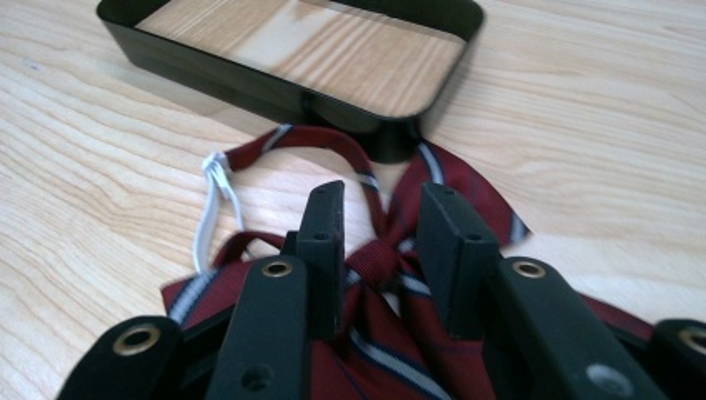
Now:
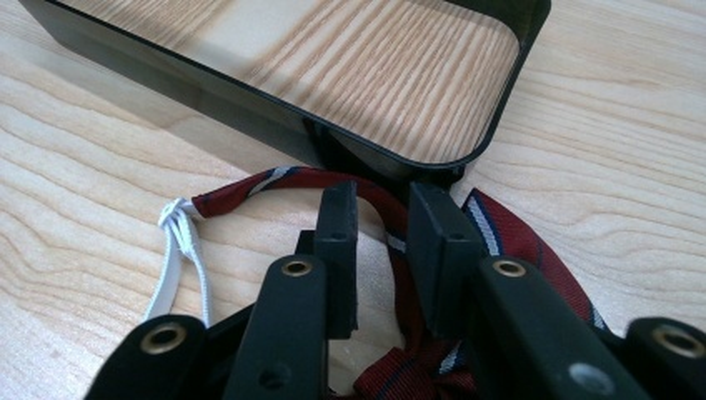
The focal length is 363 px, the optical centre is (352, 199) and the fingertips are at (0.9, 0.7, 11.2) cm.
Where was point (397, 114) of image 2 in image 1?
[377, 98]
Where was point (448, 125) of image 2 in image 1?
[413, 104]
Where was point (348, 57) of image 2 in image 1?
[343, 63]
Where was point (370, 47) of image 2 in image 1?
[359, 56]
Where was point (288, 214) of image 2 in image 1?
[297, 164]
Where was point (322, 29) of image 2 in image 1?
[323, 45]
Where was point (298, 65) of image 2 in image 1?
[306, 69]
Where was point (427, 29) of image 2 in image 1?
[401, 42]
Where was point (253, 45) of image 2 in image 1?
[273, 57]
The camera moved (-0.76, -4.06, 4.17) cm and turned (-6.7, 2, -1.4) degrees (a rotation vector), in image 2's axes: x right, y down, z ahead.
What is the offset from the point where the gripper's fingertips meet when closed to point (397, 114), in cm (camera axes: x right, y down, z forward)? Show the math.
Same point in image 1: (377, 98)
Lens distortion: small
Without the rotation = (377, 98) rotated by (6.7, -2, 1.4) degrees = (368, 51)
Shift in y = 51 - 114 = -63 px
Pixels from centre = 51 - 199 = -148 px
Depth = (focal length · move down - pixels from centre · move ahead) / shift = (363 · (-4.06) - (-148) · 4.17) / (-63) = (-1473.78 - (-617.16)) / (-63) = -856.62 / (-63) = 13.6 cm
Right of the camera = (x - centre x) · depth / focal length = (397 - 352) · 13.6 / 363 = 1.7 cm
Down from the camera = (y - centre y) · depth / focal length = (114 - 199) · 13.6 / 363 = -3.2 cm
Offset = (right, down, depth) - fingertips = (1.7, -3.2, 13.6) - (0.9, 0.7, 11.2) = (0.8, -3.9, 2.4) cm
If I closed now, would that point be between the fingertips? no
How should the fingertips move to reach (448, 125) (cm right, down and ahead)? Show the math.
Same point in image 1: (413, 104)
Lens distortion: small
Without the rotation = (413, 104) rotated by (6.7, -2, 1.4) degrees = (405, 59)
Shift in y = 59 - 125 = -66 px
Pixels from centre = 59 - 199 = -140 px
Depth = (focal length · move down - pixels from centre · move ahead) / shift = (363 · (-4.06) - (-140) · 4.17) / (-66) = (-1473.78 - (-583.8)) / (-66) = -889.98 / (-66) = 13.5 cm
Right of the camera = (x - centre x) · depth / focal length = (448 - 352) · 13.5 / 363 = 3.6 cm
Down from the camera = (y - centre y) · depth / focal length = (125 - 199) · 13.5 / 363 = -2.8 cm
Offset = (right, down, depth) - fingertips = (3.6, -2.8, 13.5) - (0.9, 0.7, 11.2) = (2.7, -3.5, 2.3) cm
If I closed now, would that point be between the fingertips? no
